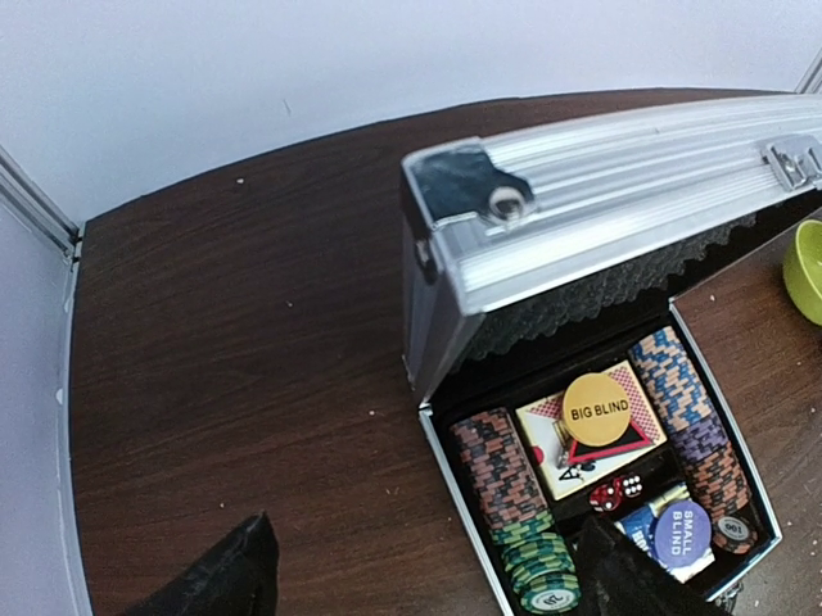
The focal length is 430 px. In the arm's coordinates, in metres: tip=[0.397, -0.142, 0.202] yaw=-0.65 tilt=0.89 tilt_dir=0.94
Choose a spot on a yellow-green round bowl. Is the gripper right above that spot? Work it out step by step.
Yellow-green round bowl: at (800, 294)
Spot straight below the gripper: (434, 531)
Error right in the image ≈ 0.347 m
Error up in the image ≈ 0.165 m
Image right, in the arm's axes = (cos(yaw), sin(yaw)) = (cos(-0.65), sin(-0.65)) = (0.796, -0.605)
Image up, in the arm's axes = (-sin(yaw), cos(yaw)) = (0.605, 0.796)
Move = error right × image right + error up × image up = 0.347 × (0.796, -0.605) + 0.165 × (0.605, 0.796) = (0.376, -0.079) m
Goal = tip + move = (0.397, -0.142) + (0.376, -0.079) = (0.773, -0.221) m
Length of the move = √(0.376² + (-0.079)²) = 0.384 m
Lined up (within 0.02 m)? 0.384 ≥ 0.02, so no
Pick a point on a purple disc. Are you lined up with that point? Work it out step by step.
Purple disc: at (683, 525)
Spot straight below the gripper: (434, 531)
Error right in the image ≈ 0.166 m
Error up in the image ≈ -0.011 m
Image right, in the arm's axes = (cos(yaw), sin(yaw)) = (cos(-0.65), sin(-0.65)) = (0.796, -0.605)
Image up, in the arm's axes = (-sin(yaw), cos(yaw)) = (0.605, 0.796)
Move = error right × image right + error up × image up = 0.166 × (0.796, -0.605) + (-0.011) × (0.605, 0.796) = (0.125, -0.109) m
Goal = tip + move = (0.397, -0.142) + (0.125, -0.109) = (0.522, -0.251) m
Length of the move = √(0.125² + (-0.109)²) = 0.166 m
Lined up (within 0.02 m)? 0.166 ≥ 0.02, so no
